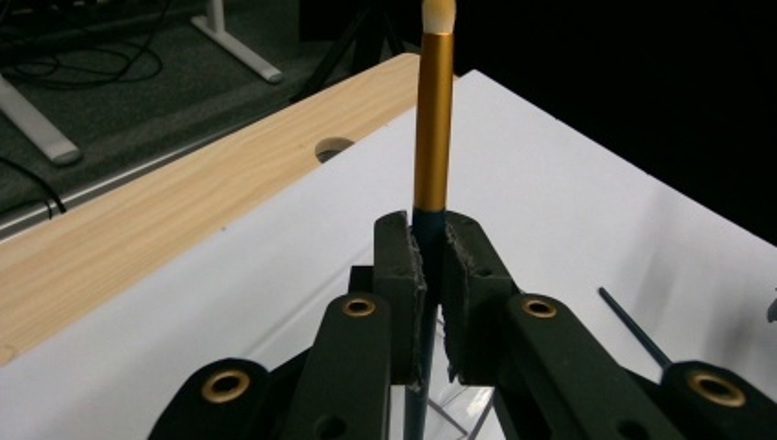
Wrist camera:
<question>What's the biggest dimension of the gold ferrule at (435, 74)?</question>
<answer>about 3.8cm</answer>
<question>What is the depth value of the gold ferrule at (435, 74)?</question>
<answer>about 8.6cm</answer>
